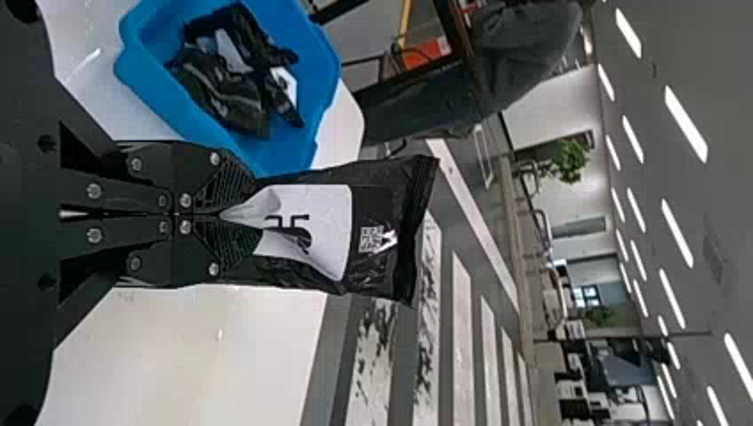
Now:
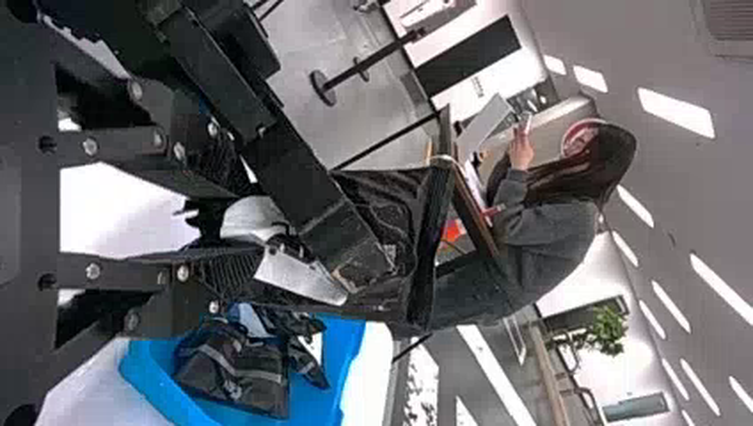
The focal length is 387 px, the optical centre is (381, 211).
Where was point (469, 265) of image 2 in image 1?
[444, 70]
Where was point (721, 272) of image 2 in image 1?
[688, 105]
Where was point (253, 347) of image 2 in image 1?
[233, 80]
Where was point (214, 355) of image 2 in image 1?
[198, 75]
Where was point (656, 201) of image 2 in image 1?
[651, 28]
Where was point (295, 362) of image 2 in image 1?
[272, 100]
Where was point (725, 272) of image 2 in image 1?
[692, 105]
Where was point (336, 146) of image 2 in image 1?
out of view
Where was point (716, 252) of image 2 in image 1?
[690, 85]
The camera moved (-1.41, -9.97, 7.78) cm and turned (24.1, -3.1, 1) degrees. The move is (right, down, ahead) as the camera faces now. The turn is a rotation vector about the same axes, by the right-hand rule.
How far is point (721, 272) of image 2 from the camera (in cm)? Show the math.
Same point in image 1: (688, 105)
Lens distortion: small
Corrected for the turn = (688, 105) rotated by (-24.1, 3.1, -1) degrees = (714, 264)
Shift in y = 264 - 272 = -8 px, too small to triangulate
Depth ~ 392.8 cm
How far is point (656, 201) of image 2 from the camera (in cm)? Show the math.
Same point in image 1: (651, 28)
Lens distortion: small
Corrected for the turn = (651, 28) rotated by (-24.1, 3.1, -1) degrees = (652, 195)
Shift in y = 195 - 201 = -6 px, too small to triangulate
Depth ~ 466.5 cm
